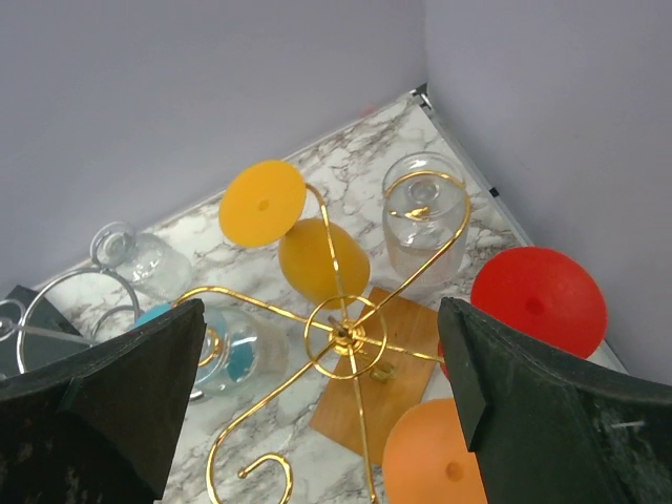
Measure how far the gold rack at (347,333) is from the gripper's fingertips. (Unit: cm) Round it.

13 centimeters away.

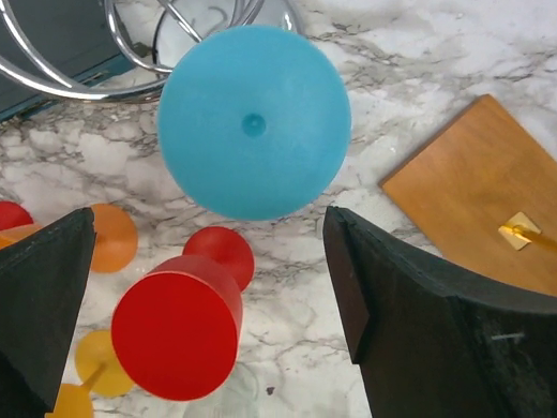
Measure how far the wooden block is from the gripper's fingertips. (Unit: cm) Round it.

31 centimeters away.

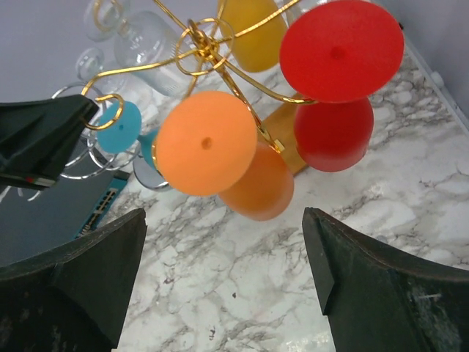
Measure how far the gold rack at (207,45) is from the gripper's fingertips. (Unit: cm) Round it.

16 centimeters away.

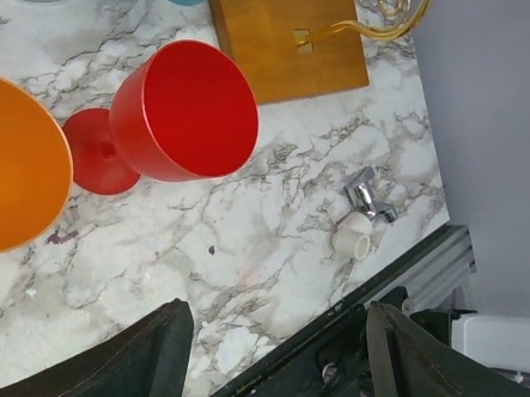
Measure how far the red cup is from the gripper's fingertips. (Unit: cm) Round it.

23 centimeters away.

